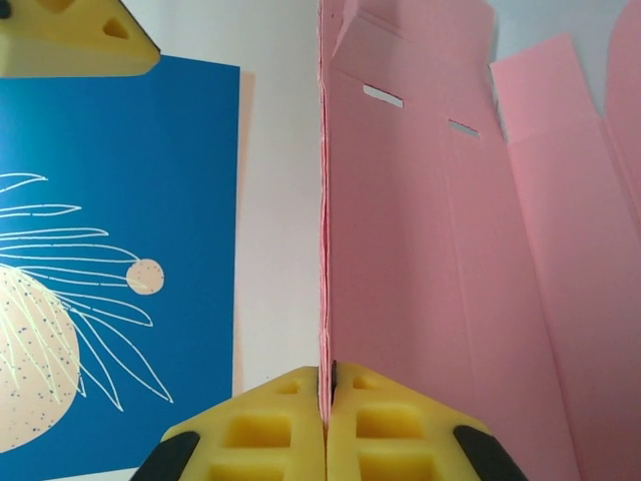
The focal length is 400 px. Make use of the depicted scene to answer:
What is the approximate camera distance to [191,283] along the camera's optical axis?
41.1 cm

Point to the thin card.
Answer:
(451, 261)

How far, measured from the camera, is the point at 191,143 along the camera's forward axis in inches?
16.24

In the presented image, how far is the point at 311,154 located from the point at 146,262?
21.2cm

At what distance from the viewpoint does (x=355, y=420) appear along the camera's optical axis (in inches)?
2.66

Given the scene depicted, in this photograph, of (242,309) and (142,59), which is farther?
(242,309)

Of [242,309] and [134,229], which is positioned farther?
[242,309]

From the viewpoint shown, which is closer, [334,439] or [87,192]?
[334,439]

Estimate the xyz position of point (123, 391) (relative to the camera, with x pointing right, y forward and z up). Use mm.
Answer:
(-197, 390, -151)

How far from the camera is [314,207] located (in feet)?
1.478

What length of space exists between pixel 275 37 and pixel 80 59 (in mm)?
387

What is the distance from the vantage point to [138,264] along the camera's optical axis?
0.396 metres

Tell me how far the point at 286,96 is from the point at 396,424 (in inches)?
16.62

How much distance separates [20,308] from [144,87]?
245 mm

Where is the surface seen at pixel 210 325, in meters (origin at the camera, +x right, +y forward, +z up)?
(-0.117, 0.416, -0.090)

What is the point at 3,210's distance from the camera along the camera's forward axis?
1.190 ft

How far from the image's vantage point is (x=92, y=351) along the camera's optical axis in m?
0.382

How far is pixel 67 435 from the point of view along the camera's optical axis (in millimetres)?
376
